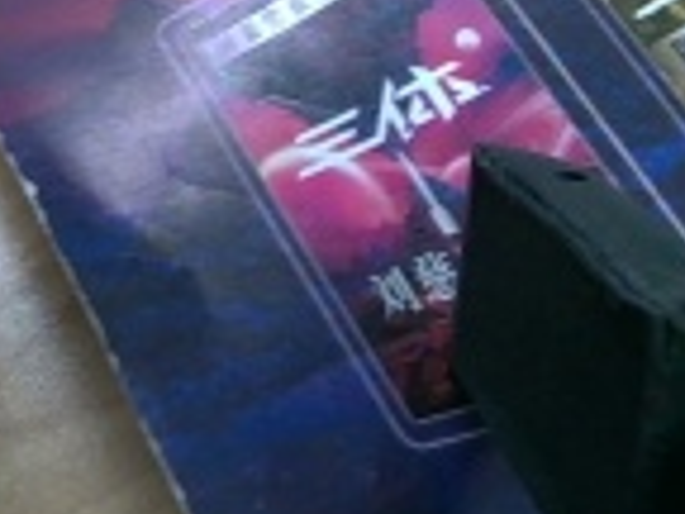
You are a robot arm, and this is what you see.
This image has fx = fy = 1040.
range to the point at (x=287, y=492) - 4.0 in
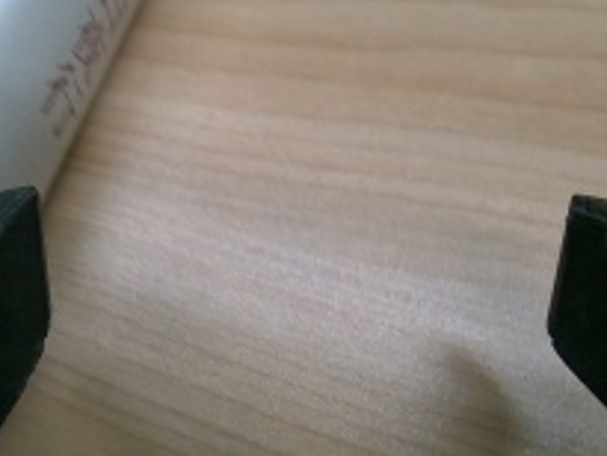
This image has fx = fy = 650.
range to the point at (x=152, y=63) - 5.6 in
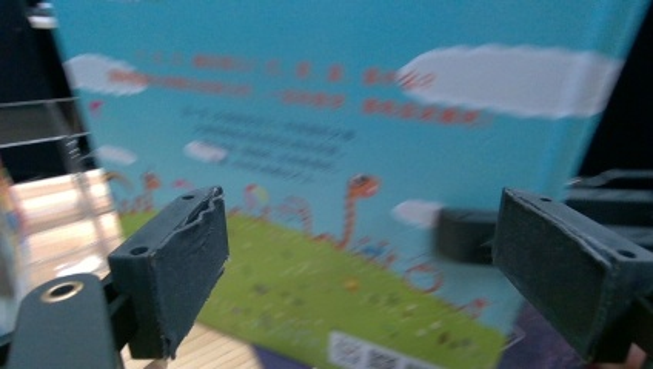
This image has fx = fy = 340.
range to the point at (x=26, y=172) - 58.7 in
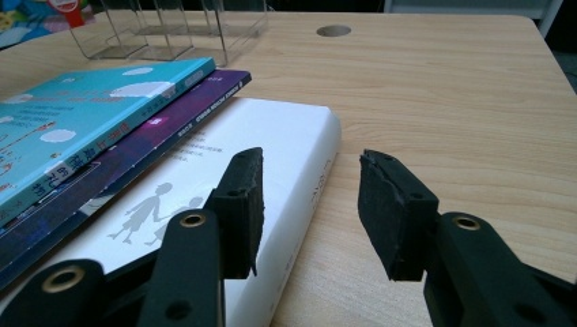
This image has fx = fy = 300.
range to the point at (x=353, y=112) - 10.6 in
